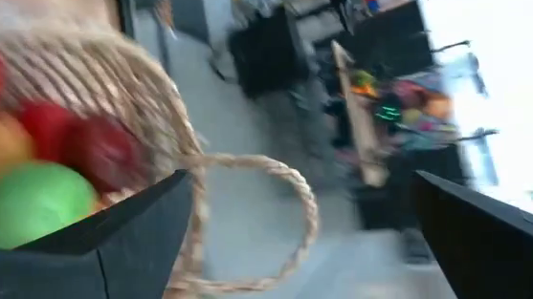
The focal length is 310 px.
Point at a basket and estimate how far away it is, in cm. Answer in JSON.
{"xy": [77, 66], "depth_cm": 32.8}
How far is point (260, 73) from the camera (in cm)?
257.9
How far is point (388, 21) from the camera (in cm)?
353.2
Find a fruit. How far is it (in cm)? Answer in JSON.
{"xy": [102, 150], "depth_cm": 29.7}
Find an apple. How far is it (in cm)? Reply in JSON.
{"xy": [45, 118], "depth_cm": 31.5}
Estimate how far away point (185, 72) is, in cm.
203.9
